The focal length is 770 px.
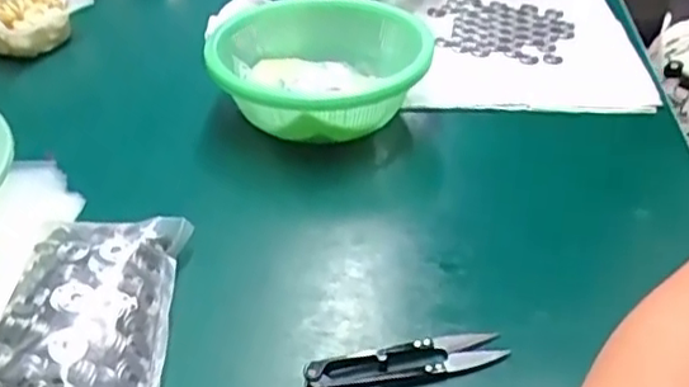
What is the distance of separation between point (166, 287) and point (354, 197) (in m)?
0.153

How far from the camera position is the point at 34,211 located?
1.563 ft

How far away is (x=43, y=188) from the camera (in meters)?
0.488

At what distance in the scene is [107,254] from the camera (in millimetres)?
408

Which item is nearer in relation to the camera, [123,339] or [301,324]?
[123,339]

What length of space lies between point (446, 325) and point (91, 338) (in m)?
0.182

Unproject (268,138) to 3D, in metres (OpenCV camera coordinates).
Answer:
(-0.056, -0.040, 0.560)

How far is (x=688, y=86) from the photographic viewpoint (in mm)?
712

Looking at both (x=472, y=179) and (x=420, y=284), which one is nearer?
(x=420, y=284)

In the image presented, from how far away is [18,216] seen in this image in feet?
1.542

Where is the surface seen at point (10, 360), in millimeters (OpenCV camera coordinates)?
(-161, 81, 365)

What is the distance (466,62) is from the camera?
0.680 m

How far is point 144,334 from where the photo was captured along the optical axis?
0.387 m

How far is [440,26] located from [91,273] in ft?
1.474

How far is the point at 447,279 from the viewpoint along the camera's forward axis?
1.448ft

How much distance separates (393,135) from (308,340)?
21.3 centimetres

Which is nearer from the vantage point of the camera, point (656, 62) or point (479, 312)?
point (479, 312)

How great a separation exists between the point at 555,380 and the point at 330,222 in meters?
0.180

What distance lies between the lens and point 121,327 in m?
0.382

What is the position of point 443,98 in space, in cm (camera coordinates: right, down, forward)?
(9.6, -9.3, 75.0)

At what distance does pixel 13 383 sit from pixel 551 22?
547mm

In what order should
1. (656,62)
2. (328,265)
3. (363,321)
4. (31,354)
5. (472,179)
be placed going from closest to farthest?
1. (31,354)
2. (363,321)
3. (328,265)
4. (472,179)
5. (656,62)

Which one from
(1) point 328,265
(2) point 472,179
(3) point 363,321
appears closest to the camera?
(3) point 363,321
